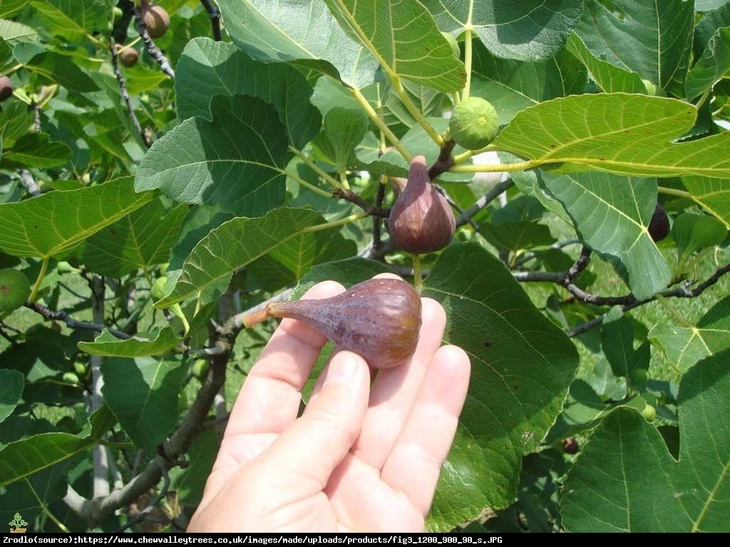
| point (x=727, y=170) or the large green fig leaf at (x=495, y=384) farther away | the large green fig leaf at (x=495, y=384) |
| Euclidean the large green fig leaf at (x=495, y=384)–point (x=690, y=345) | 11.5 cm |
| point (x=405, y=378) range from camera | 52.4 cm |
| camera depth of point (x=290, y=402) | 54.8 cm |
| point (x=290, y=402)–point (x=405, y=378) distance | 7.0 cm |
